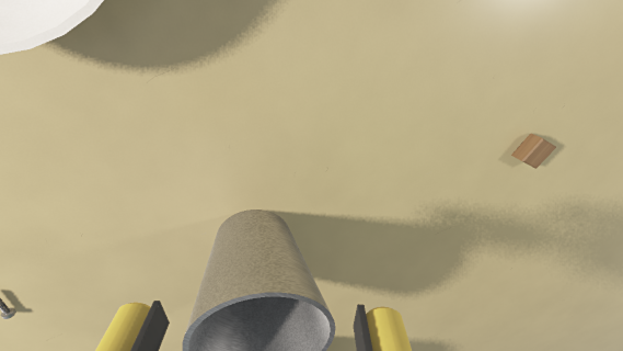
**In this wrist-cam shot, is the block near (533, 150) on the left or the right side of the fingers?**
right

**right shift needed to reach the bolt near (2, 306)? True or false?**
false

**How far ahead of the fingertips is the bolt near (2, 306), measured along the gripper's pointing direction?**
2.5 in

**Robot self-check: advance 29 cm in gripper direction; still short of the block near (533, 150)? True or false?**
false

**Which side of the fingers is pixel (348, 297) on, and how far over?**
2.4 in right

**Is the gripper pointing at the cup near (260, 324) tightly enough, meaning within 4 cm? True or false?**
false

